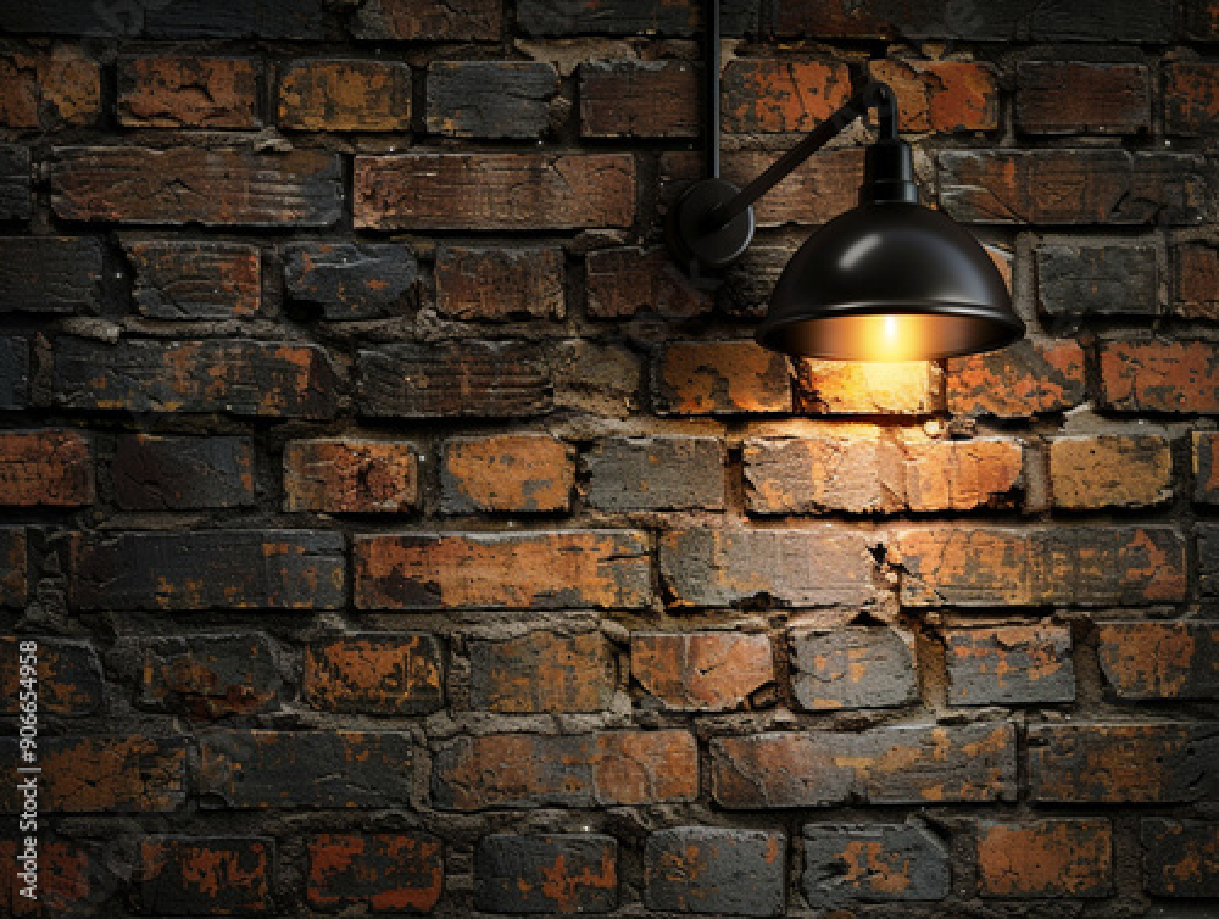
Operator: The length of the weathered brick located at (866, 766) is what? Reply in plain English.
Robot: It measures roughly 24.4 cm.
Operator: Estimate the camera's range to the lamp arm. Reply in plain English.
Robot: Close to 103.8 cm.
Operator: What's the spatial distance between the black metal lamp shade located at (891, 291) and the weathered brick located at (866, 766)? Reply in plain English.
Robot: Just about 41.7 cm.
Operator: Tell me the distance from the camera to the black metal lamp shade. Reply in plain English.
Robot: 95.8 cm.
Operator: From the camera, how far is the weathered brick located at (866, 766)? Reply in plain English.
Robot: I'd say 116.9 cm.
